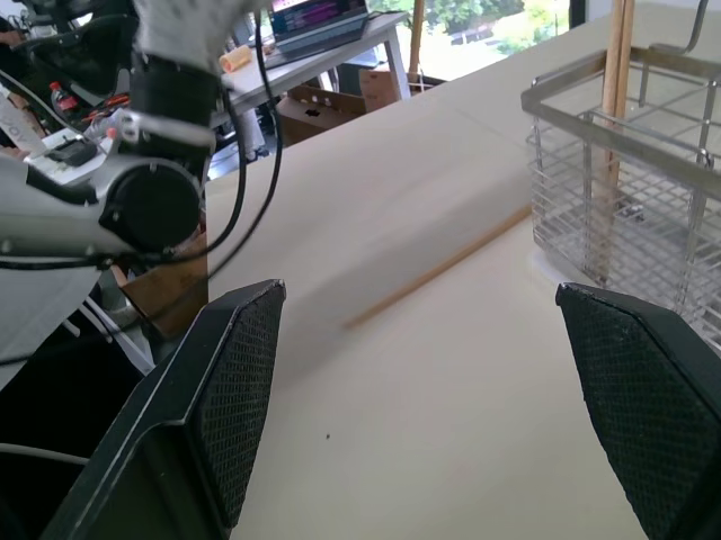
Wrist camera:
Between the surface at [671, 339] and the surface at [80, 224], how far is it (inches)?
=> The distance is about 11.9 in.
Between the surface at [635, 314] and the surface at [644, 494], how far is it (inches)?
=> The distance is about 1.1 in.
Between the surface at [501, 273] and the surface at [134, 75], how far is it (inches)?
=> The distance is about 11.8 in.
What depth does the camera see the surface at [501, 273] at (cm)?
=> Roughly 36.3 cm.
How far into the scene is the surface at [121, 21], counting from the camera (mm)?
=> Approximately 291 mm.
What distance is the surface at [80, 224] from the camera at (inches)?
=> Around 10.7 in.
